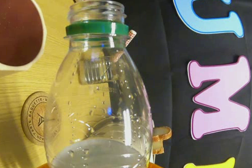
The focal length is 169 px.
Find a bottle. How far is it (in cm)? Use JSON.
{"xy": [98, 115], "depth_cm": 7.9}
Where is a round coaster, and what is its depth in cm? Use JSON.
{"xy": [34, 117], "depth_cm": 24.1}
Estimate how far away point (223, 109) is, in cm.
54.6
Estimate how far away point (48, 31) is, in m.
0.337
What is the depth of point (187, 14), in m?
0.563
